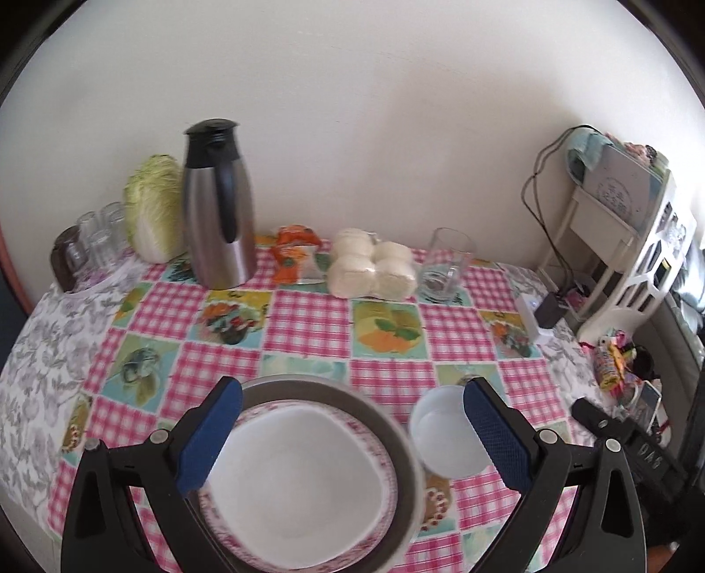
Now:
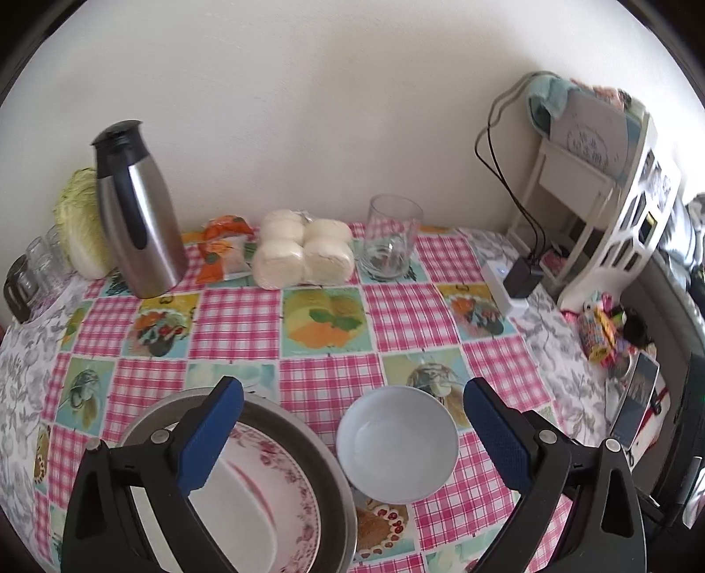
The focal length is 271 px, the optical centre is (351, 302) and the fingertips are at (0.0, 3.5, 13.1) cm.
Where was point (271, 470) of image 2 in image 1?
[351, 449]
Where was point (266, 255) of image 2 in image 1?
[344, 267]
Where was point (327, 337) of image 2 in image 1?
[391, 344]
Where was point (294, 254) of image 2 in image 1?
[369, 270]
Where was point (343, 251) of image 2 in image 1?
[409, 272]
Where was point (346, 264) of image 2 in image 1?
[411, 284]
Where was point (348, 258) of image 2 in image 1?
[413, 279]
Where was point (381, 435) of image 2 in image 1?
[437, 427]
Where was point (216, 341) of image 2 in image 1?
[290, 337]
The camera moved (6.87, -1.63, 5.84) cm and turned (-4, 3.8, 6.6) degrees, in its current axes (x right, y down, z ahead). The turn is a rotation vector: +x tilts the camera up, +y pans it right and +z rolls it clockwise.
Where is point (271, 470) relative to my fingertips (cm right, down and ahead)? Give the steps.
In image 1: (351, 449)
Lens distortion: too large to triangulate
Depth by eye ≈ 19.9 cm
Right of the camera ≈ -7.1 cm
Down from the camera ≈ 14.9 cm
From the fingertips = (right, down, depth) - fingertips = (-7.1, 14.9, 19.9) - (0.0, 3.5, 13.1) = (-7.1, 11.4, 6.8) cm
Would the fingertips close on that exact spot? no
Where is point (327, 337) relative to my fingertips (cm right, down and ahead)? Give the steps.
In image 1: (391, 344)
Lens distortion: small
Corrected for the turn = (391, 344) rotated by (4, -3.8, -6.6) degrees = (376, 321)
Shift in x = 376 - 327 = 49 px
Pixels from centre = 376 - 351 = 25 px
Depth = (focal length · move right - pixels from centre · move ahead) / shift = (271 · 6.87 - 25 · 5.84) / 49 = (1861.77 - 146) / 49 = 1715.77 / 49 = 35.0 cm
Right of the camera = (x - centre x) · depth / focal length = (327 - 351) · 35.0 / 271 = -3.1 cm
Down from the camera = (y - centre y) · depth / focal length = (337 - 302) · 35.0 / 271 = 4.5 cm
From the fingertips = (right, down, depth) - fingertips = (-3.1, 4.5, 35.0) - (0.0, 3.5, 13.1) = (-3.1, 1.0, 21.9) cm
Would the fingertips close on that exact spot? no
